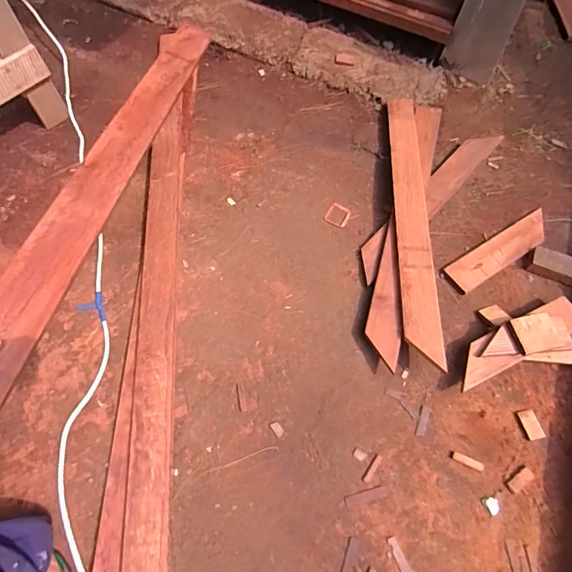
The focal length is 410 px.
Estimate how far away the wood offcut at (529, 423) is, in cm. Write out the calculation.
Edges: (523, 410), (538, 440)
True span ~ 7.8 cm
Span in pixels = sqrt((538 - 523)**2 + (440 - 410)**2) = 34 px
Distance from the camera = focal length * true span / span in pixels = 410 * 7.8 / 34 = 94.1 cm
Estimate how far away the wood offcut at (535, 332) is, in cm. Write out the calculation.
Edges: (516, 337), (565, 328)
True span ~ 11.8 cm
Span in pixels = sqrt((565 - 516)**2 + (337 - 328)**2) = 50 px
Distance from the camera = focal length * true span / span in pixels = 410 * 11.8 / 50 = 96.8 cm
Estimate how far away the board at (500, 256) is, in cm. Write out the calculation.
Edges: (452, 281), (544, 222)
True span ~ 30.9 cm
Span in pixels = sqrt((544 - 452)**2 + (281 - 222)**2) = 109 px
Distance from the camera = focal length * true span / span in pixels = 410 * 30.9 / 109 = 116.2 cm
